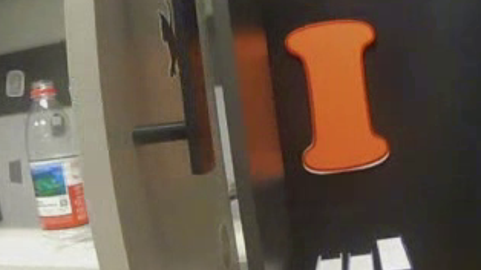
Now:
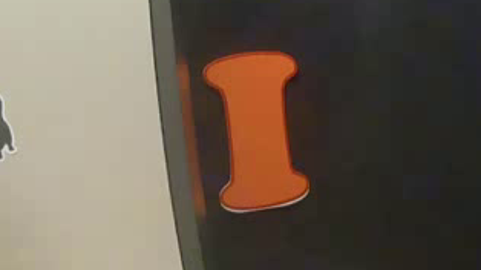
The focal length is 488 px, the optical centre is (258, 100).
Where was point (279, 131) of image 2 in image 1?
[359, 95]
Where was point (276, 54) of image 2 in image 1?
[355, 22]
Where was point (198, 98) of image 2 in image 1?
[277, 66]
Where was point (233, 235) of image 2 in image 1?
[314, 197]
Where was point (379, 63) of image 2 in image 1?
[455, 30]
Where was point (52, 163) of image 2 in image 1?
hidden
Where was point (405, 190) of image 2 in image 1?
out of view
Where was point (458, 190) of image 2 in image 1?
out of view
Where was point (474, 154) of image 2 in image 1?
out of view
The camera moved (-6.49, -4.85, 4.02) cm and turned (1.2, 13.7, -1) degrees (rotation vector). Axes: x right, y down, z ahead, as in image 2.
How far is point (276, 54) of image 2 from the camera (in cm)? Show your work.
In image 1: (355, 22)
Lens distortion: too large to triangulate
Estimated depth ≈ 85.9 cm
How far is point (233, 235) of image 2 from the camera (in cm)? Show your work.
In image 1: (314, 197)
Lens distortion: too large to triangulate
Estimated depth ≈ 82.1 cm
